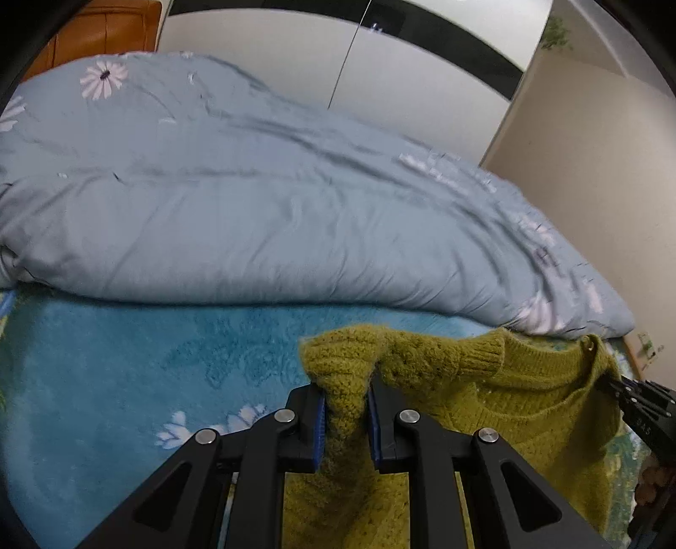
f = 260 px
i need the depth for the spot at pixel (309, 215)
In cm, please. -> roughly 26.6 cm
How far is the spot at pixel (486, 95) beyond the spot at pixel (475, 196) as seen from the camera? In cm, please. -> roughly 36.7 cm
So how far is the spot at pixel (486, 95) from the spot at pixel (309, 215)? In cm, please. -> roughly 157.8 cm
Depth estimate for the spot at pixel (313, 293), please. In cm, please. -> roughly 23.4 cm
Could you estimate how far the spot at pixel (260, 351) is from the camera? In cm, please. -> roughly 20.2 cm
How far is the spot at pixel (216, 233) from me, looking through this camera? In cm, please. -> roughly 21.6 cm
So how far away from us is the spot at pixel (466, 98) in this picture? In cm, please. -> roughly 103.7 cm
